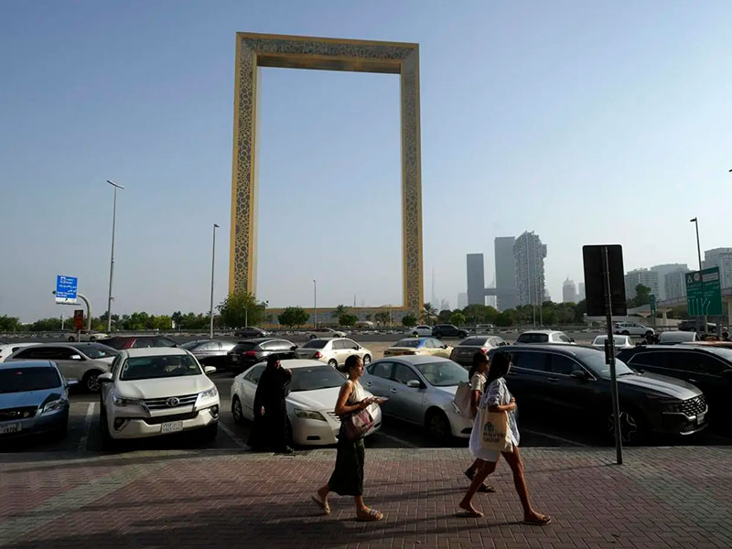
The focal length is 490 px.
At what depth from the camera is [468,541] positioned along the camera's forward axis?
4.35m

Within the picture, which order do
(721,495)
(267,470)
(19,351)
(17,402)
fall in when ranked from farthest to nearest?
(19,351) → (17,402) → (267,470) → (721,495)

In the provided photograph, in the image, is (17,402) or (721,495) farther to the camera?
(17,402)

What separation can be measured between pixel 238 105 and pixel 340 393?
75.3 meters

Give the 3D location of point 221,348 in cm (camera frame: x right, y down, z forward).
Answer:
(-630, 322, 2152)

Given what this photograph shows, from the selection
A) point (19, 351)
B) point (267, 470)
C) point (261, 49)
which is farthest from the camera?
point (261, 49)

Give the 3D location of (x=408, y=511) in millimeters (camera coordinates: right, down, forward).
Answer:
(440, 2446, 5086)

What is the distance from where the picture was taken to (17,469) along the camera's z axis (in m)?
6.92

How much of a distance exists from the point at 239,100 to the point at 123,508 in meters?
75.2

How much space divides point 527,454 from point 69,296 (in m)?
43.6

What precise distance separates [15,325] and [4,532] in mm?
92547

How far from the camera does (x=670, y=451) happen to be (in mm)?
7434

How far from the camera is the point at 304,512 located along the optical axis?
508 centimetres

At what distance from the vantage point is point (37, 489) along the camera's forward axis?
5980mm

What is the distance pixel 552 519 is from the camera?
4.84 metres

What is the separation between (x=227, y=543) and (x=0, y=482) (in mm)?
3959

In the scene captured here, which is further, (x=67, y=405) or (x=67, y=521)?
(x=67, y=405)

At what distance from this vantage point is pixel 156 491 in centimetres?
585

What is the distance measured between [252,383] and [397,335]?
4648cm

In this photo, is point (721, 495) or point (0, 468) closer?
point (721, 495)

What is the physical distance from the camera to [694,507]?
512 centimetres

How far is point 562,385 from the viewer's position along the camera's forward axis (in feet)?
31.4

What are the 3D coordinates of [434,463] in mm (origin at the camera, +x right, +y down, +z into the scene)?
(960, 2662, 6930)
